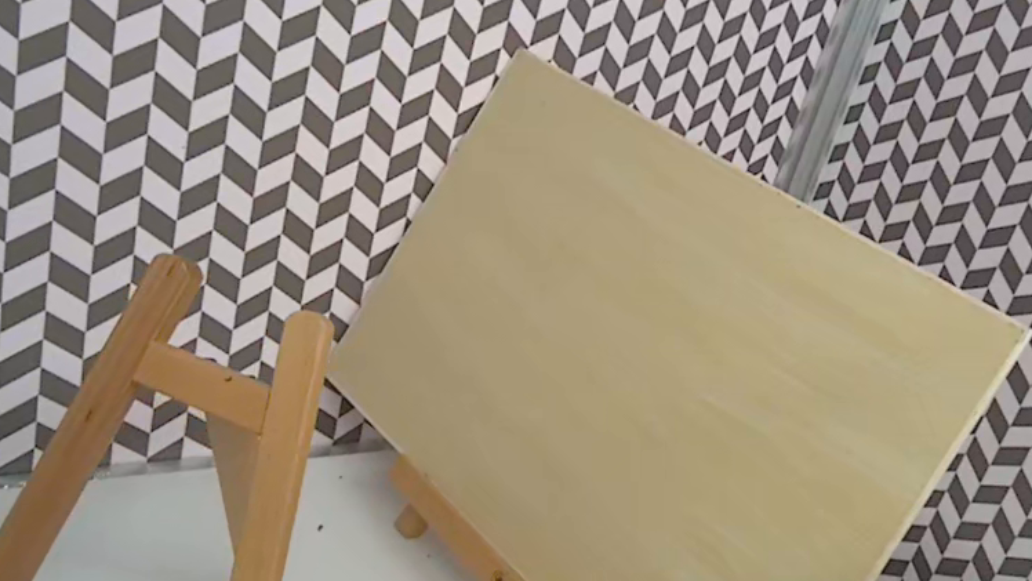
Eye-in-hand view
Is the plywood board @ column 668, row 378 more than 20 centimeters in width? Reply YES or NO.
YES
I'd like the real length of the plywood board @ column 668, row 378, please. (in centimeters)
35.0 centimeters
